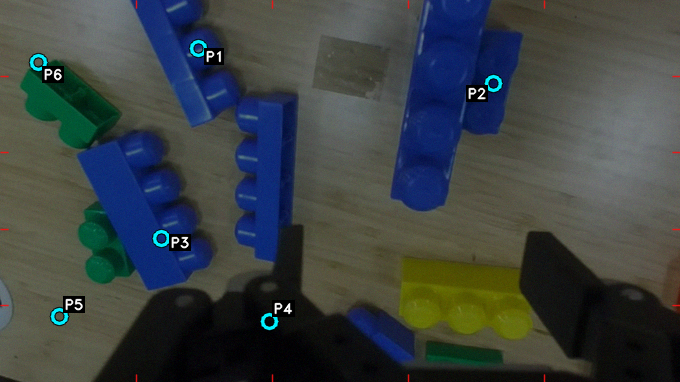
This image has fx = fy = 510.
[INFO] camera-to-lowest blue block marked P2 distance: 293 mm.
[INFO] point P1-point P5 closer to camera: Point P1.
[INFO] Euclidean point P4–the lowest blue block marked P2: 231 mm.
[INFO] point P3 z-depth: 399 mm.
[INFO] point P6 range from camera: 392 mm.
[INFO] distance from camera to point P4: 107 mm.
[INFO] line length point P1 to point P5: 313 mm.
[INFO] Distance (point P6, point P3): 168 mm.
